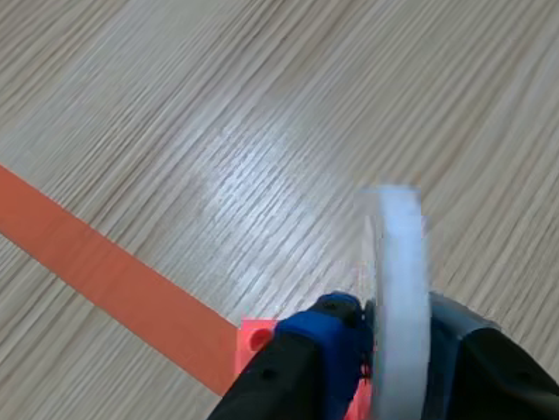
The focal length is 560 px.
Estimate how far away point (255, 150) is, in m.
0.203
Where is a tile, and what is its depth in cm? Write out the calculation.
Pixel: (394, 327)
Endpoints: (373, 338), (429, 340)
Span in the image = sqrt((429 - 373)^2 + (340 - 338)^2) = 56 px
Actual span: about 1.2 cm
Depth = focal length * actual span / span in the image = 560 * 1.2 / 56 = 12.0 cm
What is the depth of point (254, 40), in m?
0.220
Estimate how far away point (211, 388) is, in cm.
17.6
